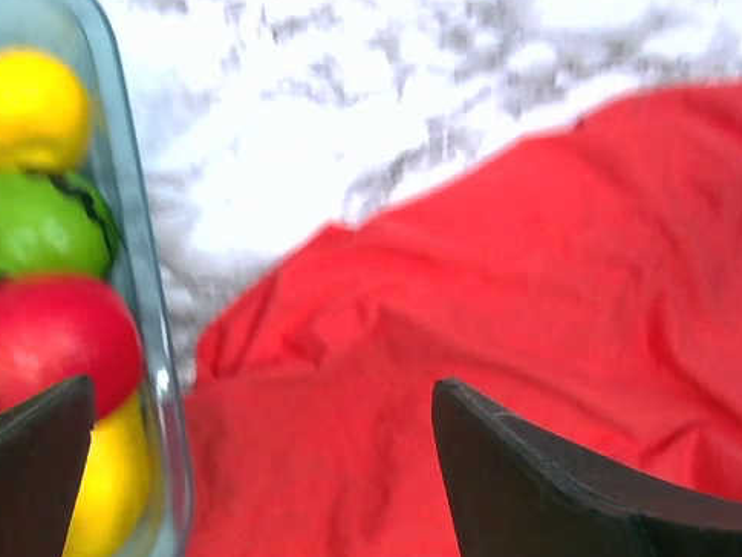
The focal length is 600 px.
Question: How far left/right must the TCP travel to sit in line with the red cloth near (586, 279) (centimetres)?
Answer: right: 20.2 centimetres

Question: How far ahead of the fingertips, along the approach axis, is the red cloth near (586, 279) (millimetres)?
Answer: 187 millimetres

